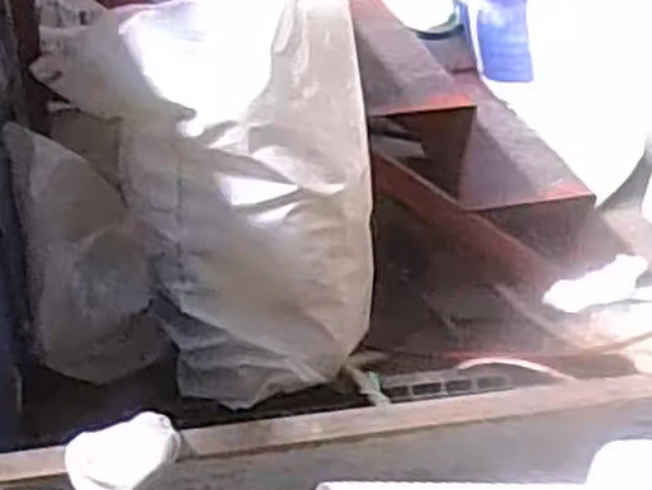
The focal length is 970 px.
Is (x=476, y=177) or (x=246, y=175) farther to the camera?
(x=476, y=177)

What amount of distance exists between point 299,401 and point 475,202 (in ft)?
1.927

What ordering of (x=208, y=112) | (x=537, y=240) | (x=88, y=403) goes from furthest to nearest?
1. (x=537, y=240)
2. (x=88, y=403)
3. (x=208, y=112)

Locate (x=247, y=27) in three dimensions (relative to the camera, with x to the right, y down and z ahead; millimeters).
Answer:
(-99, -272, 1212)

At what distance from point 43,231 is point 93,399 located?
251mm

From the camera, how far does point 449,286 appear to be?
5.724 ft

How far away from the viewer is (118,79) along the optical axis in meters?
1.238

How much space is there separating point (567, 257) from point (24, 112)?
937 millimetres

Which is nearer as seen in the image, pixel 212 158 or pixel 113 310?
pixel 212 158

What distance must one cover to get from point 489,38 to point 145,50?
3.150 feet

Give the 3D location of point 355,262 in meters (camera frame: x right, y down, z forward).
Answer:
(0.040, 0.024, 1.352)

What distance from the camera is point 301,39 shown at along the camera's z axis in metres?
1.231

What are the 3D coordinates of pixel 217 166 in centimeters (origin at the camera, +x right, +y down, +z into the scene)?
(-13.8, -9.9, 121.6)

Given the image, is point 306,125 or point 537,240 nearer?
point 306,125

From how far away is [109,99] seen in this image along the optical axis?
125.1 cm

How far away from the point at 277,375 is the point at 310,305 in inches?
4.06

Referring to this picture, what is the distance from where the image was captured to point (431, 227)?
1.748 meters

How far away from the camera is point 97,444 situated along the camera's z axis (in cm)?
73.7

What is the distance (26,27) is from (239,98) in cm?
56.6

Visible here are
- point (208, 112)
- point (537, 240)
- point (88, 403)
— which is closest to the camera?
point (208, 112)

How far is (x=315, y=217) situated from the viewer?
4.152 ft

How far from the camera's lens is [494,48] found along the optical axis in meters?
1.981

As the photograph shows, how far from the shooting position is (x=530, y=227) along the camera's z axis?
5.604 feet
